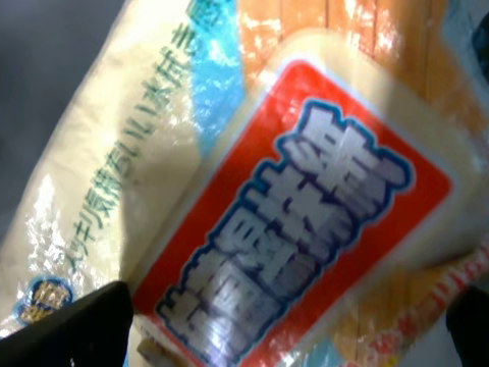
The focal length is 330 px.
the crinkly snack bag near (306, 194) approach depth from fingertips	0.8 cm
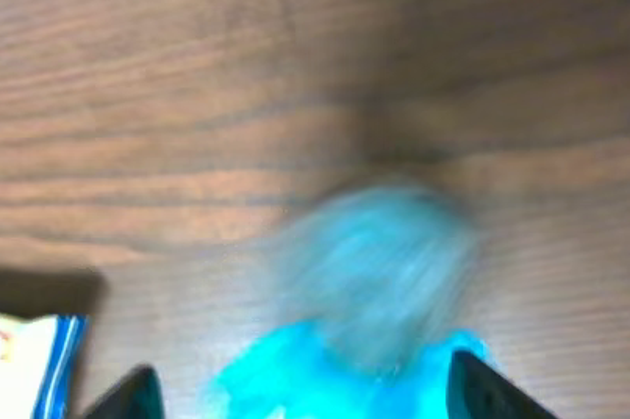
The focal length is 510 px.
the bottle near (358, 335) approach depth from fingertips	9.7 cm
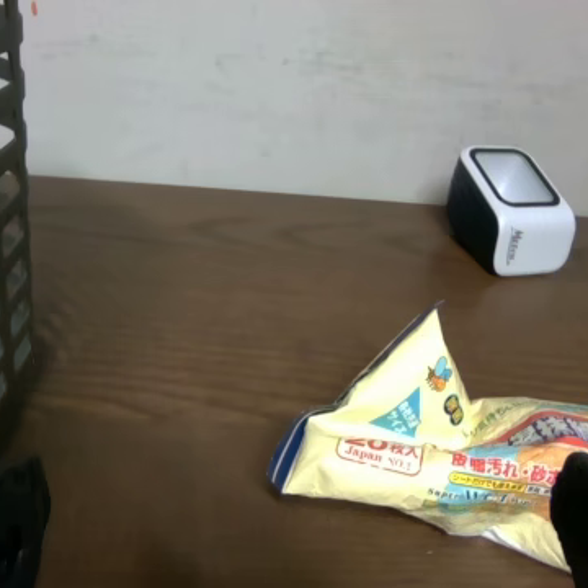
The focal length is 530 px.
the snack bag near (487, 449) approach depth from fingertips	12.1 cm
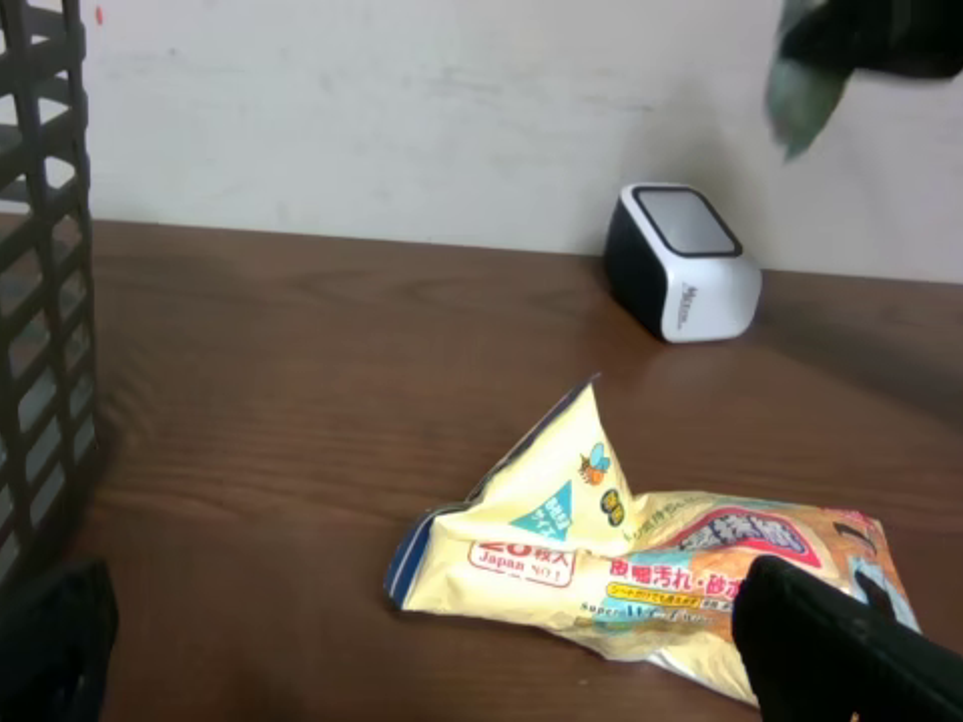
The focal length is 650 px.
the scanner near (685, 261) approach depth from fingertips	39.1 cm
